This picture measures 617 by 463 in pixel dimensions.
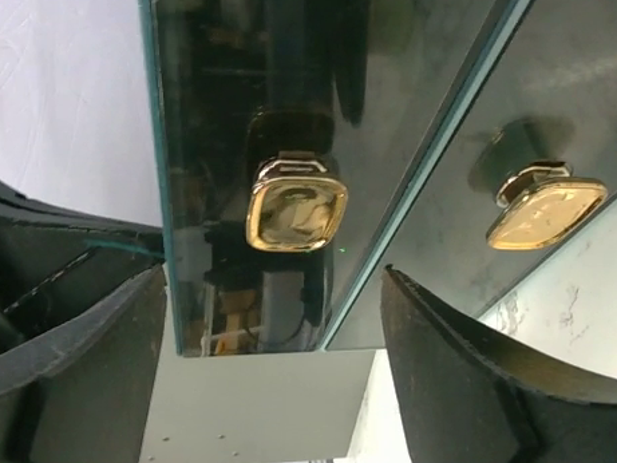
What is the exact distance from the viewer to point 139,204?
54.2 cm

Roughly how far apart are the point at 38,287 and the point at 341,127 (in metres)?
0.173

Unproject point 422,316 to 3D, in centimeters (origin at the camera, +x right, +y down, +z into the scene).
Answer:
(2.3, 1.7, 10.9)

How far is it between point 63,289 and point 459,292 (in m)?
0.184

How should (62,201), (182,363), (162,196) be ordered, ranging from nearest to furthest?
(162,196)
(182,363)
(62,201)

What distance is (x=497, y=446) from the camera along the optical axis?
7.4 centimetres

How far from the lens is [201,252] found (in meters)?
0.186

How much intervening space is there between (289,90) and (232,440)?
0.458 m

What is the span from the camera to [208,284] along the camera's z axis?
0.208 metres

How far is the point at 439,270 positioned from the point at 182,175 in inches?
4.84

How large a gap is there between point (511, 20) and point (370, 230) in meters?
0.088

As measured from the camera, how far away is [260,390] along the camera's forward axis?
477 millimetres

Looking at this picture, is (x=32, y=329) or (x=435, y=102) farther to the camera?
(x=32, y=329)

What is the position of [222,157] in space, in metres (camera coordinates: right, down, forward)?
(-0.024, -0.020, 0.142)

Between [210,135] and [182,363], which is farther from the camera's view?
[182,363]

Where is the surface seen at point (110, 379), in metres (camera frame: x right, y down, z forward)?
(-0.038, 0.028, 0.099)

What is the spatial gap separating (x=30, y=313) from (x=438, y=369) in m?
0.205

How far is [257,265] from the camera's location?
0.655ft

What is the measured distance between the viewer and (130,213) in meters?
0.545

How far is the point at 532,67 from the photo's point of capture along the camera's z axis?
129 mm

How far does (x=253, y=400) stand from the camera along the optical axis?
1.586 feet

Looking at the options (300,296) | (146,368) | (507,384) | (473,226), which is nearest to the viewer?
(507,384)

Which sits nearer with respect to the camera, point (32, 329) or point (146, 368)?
point (146, 368)
